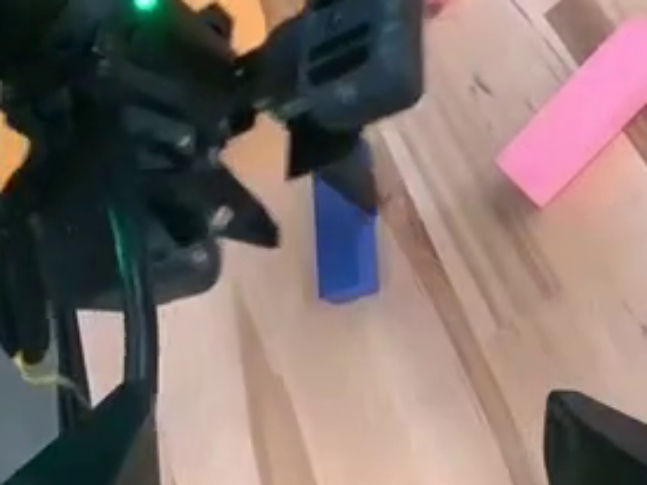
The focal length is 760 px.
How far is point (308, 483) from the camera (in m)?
0.336
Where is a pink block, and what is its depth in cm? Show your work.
Pixel: (636, 64)
Edges: (567, 83), (618, 134)
Apparent size = sqrt((618 - 567)**2 + (134 - 83)**2) = 72 px
True size ~ 2.7 cm
Distance = focal length * true size / apparent size = 760 * 2.7 / 72 = 28.5 cm
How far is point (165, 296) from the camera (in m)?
0.231
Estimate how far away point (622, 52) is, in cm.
28.1
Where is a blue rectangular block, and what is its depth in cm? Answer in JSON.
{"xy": [345, 223], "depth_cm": 34.8}
